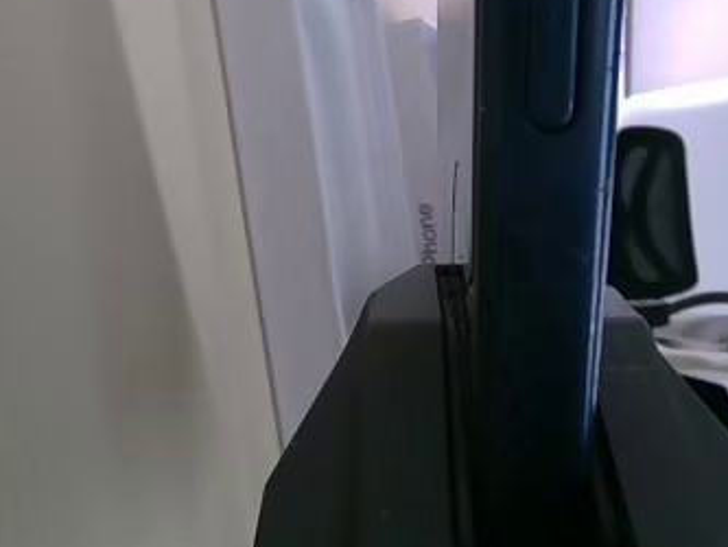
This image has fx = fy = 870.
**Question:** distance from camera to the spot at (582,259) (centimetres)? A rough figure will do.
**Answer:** 6 centimetres.

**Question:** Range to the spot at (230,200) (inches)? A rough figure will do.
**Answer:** 9 inches.

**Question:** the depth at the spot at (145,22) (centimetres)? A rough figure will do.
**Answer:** 20 centimetres.

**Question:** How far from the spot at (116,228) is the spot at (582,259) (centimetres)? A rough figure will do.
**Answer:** 13 centimetres.

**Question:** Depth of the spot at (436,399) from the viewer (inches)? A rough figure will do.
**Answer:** 3 inches.

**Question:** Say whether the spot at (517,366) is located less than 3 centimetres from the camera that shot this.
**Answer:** Nope.

